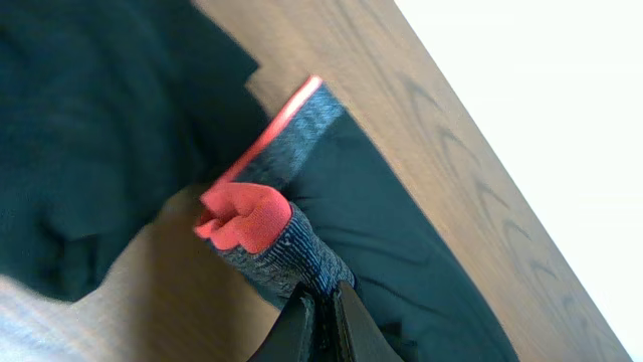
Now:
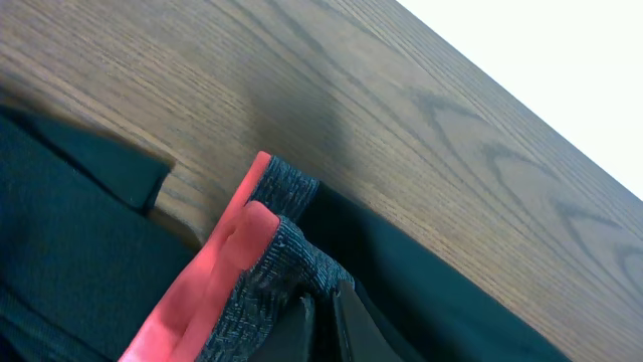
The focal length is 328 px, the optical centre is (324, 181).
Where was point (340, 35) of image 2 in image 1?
[365, 21]
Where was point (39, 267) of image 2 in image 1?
[198, 91]
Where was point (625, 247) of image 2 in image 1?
[510, 222]
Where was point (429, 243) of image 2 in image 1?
[398, 174]
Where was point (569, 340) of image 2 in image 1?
[467, 263]
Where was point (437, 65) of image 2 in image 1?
[421, 64]
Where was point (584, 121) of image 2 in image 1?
[503, 130]
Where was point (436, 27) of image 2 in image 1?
[425, 38]
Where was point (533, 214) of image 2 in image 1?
[461, 181]
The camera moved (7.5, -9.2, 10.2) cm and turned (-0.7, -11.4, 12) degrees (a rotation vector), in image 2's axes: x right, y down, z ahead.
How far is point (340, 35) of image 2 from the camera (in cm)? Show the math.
Same point in image 1: (365, 21)
Lens distortion: small
With the camera's turn undone = (365, 21) rotated by (0.7, 11.4, -12) degrees = (397, -2)
Shift in x = 397 − 340 = 57 px
Pixels from centre = 397 − 324 = 73 px
Depth = (focal length × move right − pixels from centre × move ahead) ÷ shift = (328 × 7.5 − 73 × 10.2) ÷ 57 = (2460 − 744.6) ÷ 57 = 1715.4 ÷ 57 = 30.1 cm
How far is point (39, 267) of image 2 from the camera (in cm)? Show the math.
Same point in image 1: (198, 91)
Lens distortion: small
With the camera's turn undone = (198, 91) rotated by (0.7, 11.4, -12) degrees = (253, 112)
Shift in x = 253 − 39 = 214 px
Pixels from centre = 253 − 324 = -71 px
Depth = (focal length × move right − pixels from centre × move ahead) ÷ shift = (328 × 7.5 − (-71) × 10.2) ÷ 214 = (2460 − (-724.2)) ÷ 214 = 3184.2 ÷ 214 = 14.9 cm
